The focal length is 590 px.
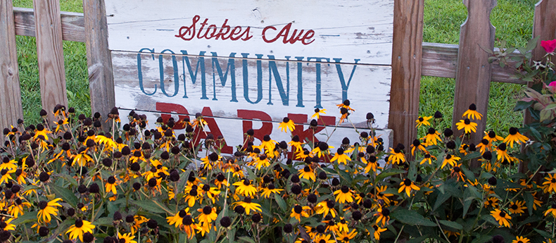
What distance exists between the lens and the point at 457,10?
6.23 meters

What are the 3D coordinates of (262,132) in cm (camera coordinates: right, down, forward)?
(-7, 5, 253)

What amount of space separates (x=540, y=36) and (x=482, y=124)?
1.26 ft

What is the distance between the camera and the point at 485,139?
6.36ft

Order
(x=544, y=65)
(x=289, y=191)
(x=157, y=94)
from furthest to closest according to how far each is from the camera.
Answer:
(x=157, y=94) → (x=544, y=65) → (x=289, y=191)

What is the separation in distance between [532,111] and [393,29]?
1.90 ft

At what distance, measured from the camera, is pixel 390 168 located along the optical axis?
6.82ft

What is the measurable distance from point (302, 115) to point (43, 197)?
108 centimetres

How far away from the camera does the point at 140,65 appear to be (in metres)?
2.57

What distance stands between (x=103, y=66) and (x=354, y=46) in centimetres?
117

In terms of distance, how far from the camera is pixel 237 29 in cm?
239

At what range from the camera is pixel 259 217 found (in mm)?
1619

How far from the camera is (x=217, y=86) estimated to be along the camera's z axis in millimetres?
2513

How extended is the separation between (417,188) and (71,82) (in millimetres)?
3455

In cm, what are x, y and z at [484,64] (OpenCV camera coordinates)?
(77, -21, 225)

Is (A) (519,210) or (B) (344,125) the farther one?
(B) (344,125)

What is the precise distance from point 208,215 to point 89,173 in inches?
17.7

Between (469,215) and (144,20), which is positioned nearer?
(469,215)

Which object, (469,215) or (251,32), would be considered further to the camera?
(251,32)

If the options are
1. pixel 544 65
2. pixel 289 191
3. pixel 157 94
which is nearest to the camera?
pixel 289 191

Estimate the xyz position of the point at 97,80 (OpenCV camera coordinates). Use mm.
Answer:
(-843, -191, 2728)

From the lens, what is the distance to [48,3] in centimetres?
269

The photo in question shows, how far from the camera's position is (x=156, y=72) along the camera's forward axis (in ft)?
8.43
